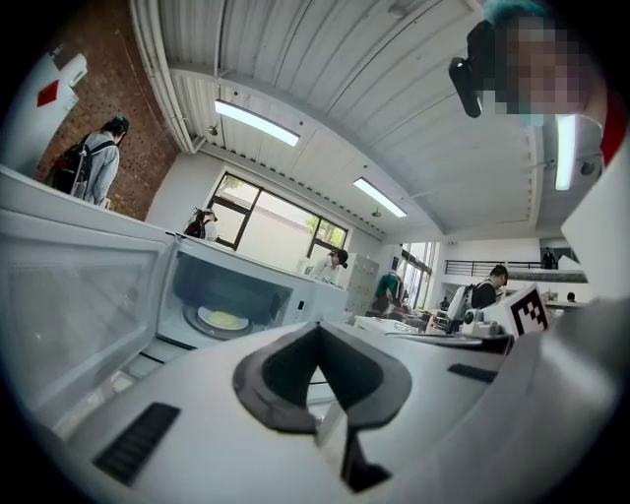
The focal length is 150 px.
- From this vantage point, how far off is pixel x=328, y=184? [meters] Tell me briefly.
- Close to 2.81 metres.
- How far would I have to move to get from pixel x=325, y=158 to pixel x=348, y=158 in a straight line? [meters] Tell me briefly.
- 0.38 metres
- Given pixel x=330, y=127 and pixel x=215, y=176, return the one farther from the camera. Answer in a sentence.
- Pixel x=215, y=176 is farther.
